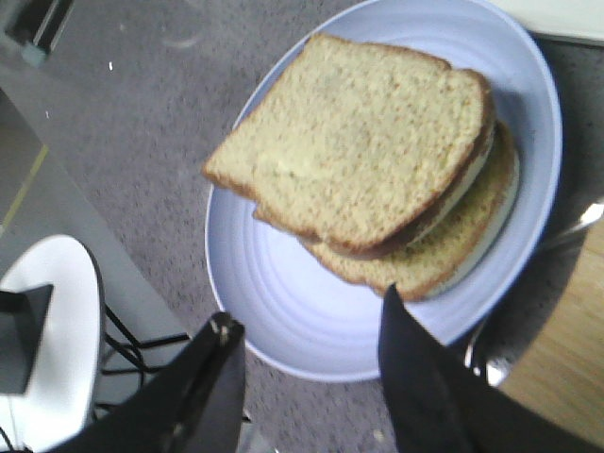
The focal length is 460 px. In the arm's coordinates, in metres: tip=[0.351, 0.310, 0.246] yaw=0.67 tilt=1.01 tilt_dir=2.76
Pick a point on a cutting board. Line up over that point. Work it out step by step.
Cutting board: at (557, 379)
Spot straight below the gripper: (482, 384)
Error right in the image ≈ 0.032 m
Error up in the image ≈ -0.002 m
Image right, in the arm's axes = (cos(yaw), sin(yaw)) = (cos(0.67), sin(0.67)) = (0.784, 0.621)
Image up, in the arm's axes = (-sin(yaw), cos(yaw)) = (-0.621, 0.784)
Move = error right · image right + error up · image up = 0.032 · (0.784, 0.621) + (-0.002) · (-0.621, 0.784) = (0.026, 0.018) m
Target = tip + move = (0.351, 0.310) + (0.026, 0.018) = (0.377, 0.328) m
Distance to move = √(0.026² + 0.018²) = 0.032 m
Lined up before the move (within 0.02 m)? 0.032 ≥ 0.02, so no
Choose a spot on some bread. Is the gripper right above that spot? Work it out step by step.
Bread: at (363, 131)
Spot straight below the gripper: (482, 384)
Error right in the image ≈ -0.014 m
Error up in the image ≈ 0.106 m
Image right, in the arm's axes = (cos(yaw), sin(yaw)) = (cos(0.67), sin(0.67)) = (0.784, 0.621)
Image up, in the arm's axes = (-sin(yaw), cos(yaw)) = (-0.621, 0.784)
Move = error right · image right + error up · image up = -0.014 · (0.784, 0.621) + 0.106 · (-0.621, 0.784) = (-0.077, 0.074) m
Target = tip + move = (0.351, 0.310) + (-0.077, 0.074) = (0.274, 0.384) m
Distance to move = √((-0.077)² + 0.074²) = 0.107 m
Lined up (within 0.02 m)? 0.107 ≥ 0.02, so no
